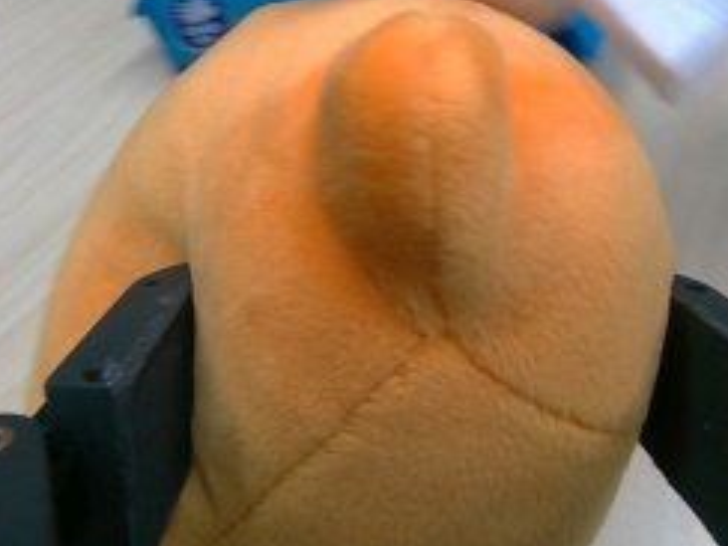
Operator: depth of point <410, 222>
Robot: About 6.5 centimeters from the camera.
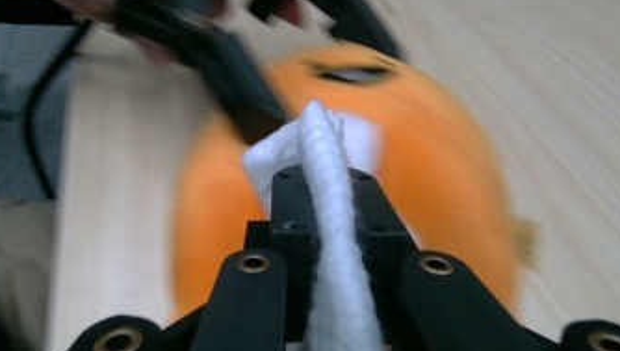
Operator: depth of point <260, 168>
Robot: About 10.6 centimeters from the camera.
